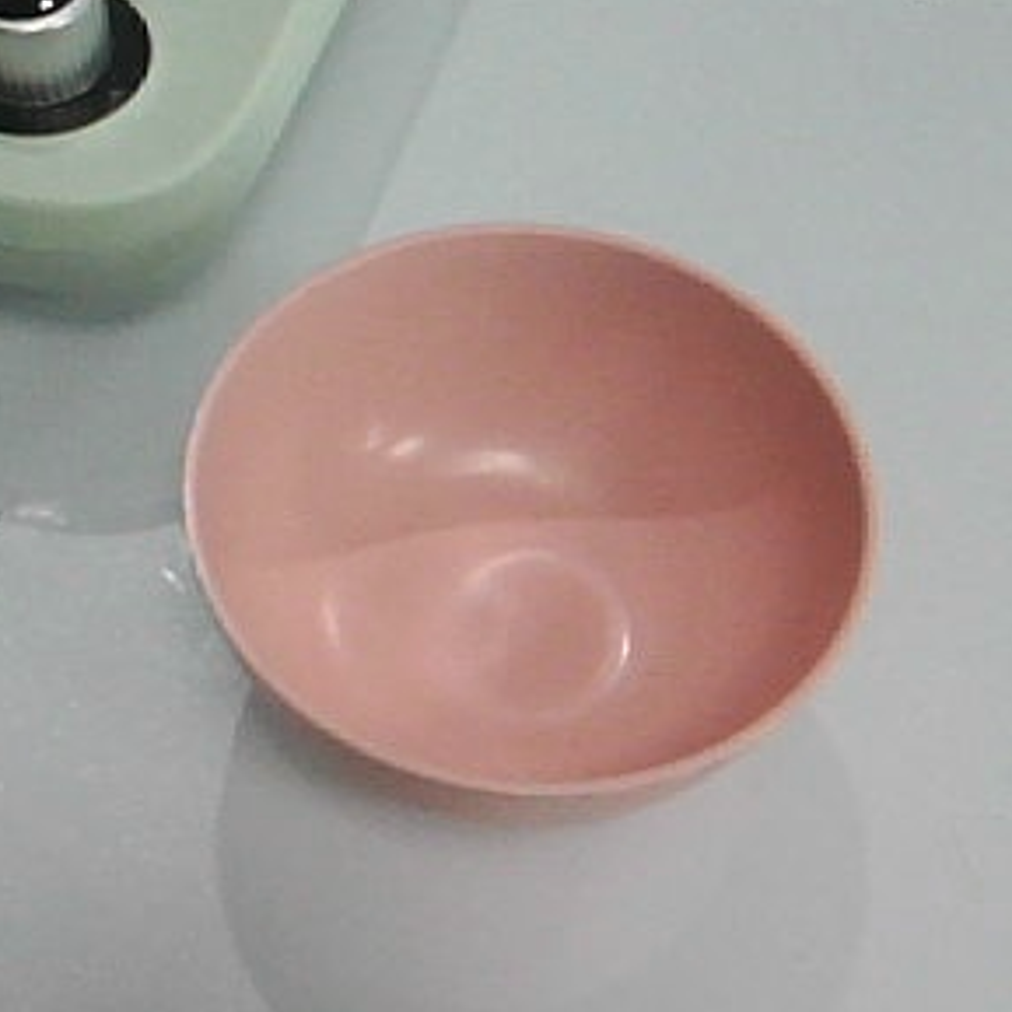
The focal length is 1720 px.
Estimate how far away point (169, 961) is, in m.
0.350
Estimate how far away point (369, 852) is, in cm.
36.3
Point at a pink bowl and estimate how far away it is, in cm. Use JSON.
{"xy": [534, 502], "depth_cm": 38.9}
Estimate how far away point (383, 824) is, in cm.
36.6
